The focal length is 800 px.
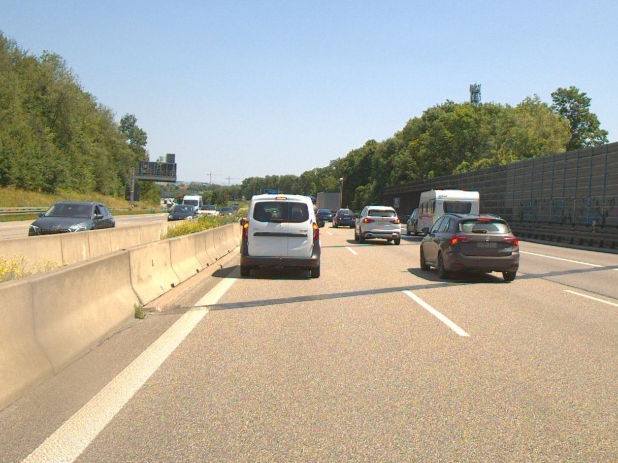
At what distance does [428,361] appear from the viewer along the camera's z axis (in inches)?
320

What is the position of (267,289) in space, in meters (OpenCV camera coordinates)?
(-0.78, 1.04, 15.08)

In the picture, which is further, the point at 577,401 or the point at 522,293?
the point at 522,293

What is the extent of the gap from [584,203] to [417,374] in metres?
37.7

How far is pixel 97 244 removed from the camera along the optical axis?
17.9 m

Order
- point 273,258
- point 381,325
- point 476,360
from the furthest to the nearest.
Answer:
point 273,258
point 381,325
point 476,360

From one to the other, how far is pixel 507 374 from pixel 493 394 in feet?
2.73

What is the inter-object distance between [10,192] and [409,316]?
72.7 metres

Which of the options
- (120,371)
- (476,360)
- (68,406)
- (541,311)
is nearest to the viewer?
(68,406)

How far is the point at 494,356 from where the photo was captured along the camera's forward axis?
831 centimetres

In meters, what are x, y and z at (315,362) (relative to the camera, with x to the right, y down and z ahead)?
(0.06, 1.25, 7.96)

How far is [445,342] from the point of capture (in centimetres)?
934

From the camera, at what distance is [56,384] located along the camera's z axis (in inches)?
268

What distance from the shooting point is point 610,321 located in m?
11.3

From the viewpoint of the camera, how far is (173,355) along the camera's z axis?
8235 mm

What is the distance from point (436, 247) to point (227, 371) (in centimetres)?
1259

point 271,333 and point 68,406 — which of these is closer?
point 68,406

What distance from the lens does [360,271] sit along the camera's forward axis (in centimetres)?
2003

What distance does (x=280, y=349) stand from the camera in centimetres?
870

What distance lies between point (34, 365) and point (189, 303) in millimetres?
6066

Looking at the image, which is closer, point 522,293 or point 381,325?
point 381,325

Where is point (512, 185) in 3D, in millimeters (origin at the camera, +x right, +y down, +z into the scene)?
(14477, -3131, 56169)

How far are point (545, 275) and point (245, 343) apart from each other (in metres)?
12.7
